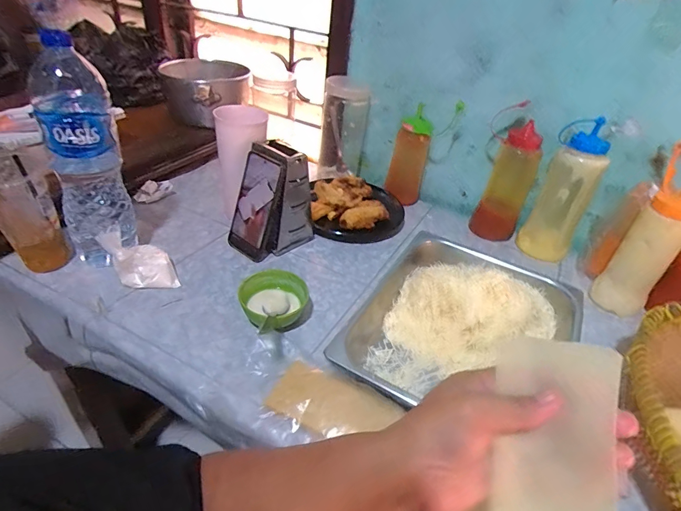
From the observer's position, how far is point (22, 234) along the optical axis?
0.542m

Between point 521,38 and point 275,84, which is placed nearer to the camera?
point 521,38

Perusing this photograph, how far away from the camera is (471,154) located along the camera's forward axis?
816mm

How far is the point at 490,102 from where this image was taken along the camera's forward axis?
0.739 meters

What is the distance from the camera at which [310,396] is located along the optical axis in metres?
0.444

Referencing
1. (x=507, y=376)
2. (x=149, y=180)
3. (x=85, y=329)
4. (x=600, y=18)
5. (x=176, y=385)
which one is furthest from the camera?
(x=149, y=180)

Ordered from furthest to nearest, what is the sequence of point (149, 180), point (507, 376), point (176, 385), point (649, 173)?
point (149, 180) → point (649, 173) → point (176, 385) → point (507, 376)

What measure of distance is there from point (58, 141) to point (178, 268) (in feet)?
0.764

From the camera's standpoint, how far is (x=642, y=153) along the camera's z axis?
66.5cm

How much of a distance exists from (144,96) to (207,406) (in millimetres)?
808

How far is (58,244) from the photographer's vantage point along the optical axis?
575mm

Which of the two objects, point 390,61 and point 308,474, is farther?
point 390,61

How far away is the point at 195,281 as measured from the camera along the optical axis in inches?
24.23

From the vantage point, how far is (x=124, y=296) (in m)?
0.571

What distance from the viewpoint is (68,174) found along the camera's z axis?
54.6 centimetres

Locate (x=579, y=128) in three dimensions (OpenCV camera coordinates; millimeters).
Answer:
(394, -210, 660)

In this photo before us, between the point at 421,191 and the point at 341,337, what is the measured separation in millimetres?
503

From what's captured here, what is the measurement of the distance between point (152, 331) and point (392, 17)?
0.697m

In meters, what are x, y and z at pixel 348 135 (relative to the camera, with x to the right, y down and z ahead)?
(0.018, -0.263, 0.877)

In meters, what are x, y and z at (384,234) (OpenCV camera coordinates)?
(0.084, -0.040, 0.762)

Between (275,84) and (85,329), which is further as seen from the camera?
(275,84)

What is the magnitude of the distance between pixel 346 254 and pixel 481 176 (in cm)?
35.4

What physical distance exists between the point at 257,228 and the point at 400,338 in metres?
0.289
